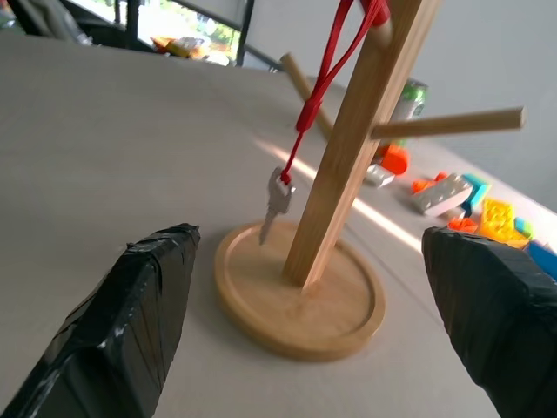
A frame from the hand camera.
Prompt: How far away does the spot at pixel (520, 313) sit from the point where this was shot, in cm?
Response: 6.2 centimeters

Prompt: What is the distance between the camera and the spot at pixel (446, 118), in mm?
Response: 173 millimeters

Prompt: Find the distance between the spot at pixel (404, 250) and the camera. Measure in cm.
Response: 32.9 centimeters

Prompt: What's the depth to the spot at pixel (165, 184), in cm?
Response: 30.7 centimeters

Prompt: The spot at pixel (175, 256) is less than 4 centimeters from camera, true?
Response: no

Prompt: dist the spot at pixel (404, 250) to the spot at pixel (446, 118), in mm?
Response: 182 millimeters

